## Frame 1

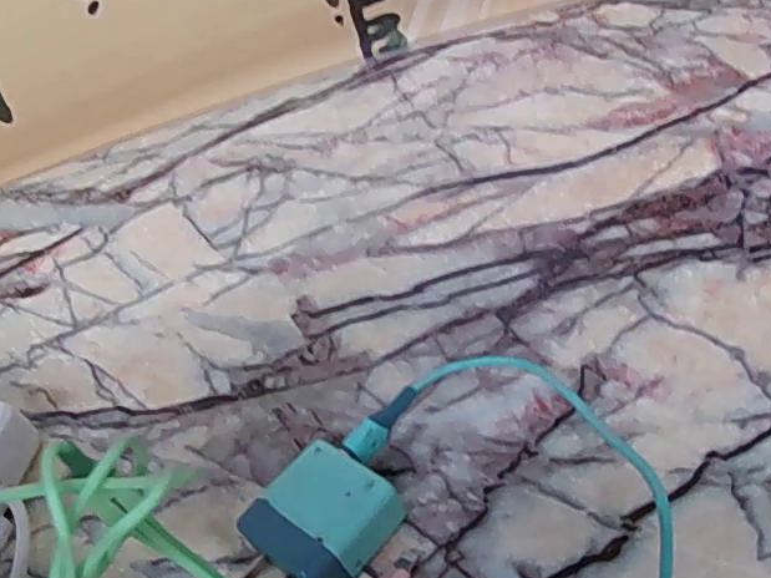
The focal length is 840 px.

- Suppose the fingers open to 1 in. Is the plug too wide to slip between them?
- Yes
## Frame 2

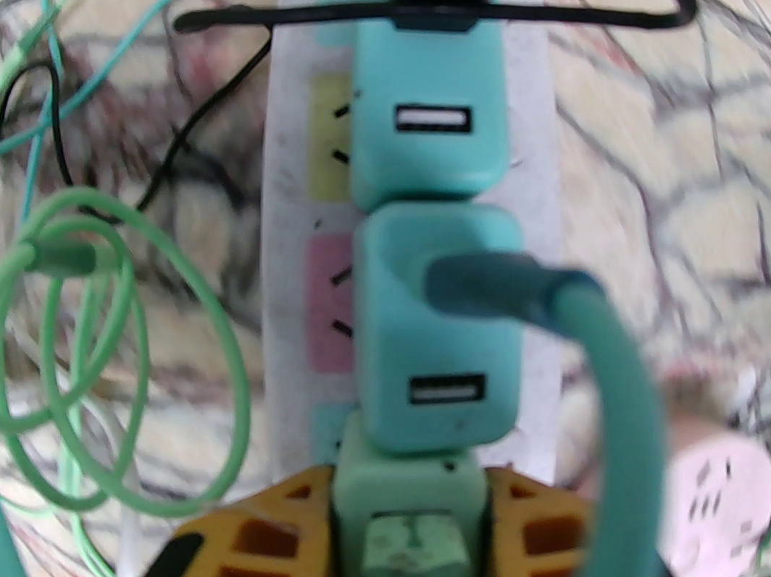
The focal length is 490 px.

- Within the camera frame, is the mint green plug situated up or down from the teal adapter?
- Down
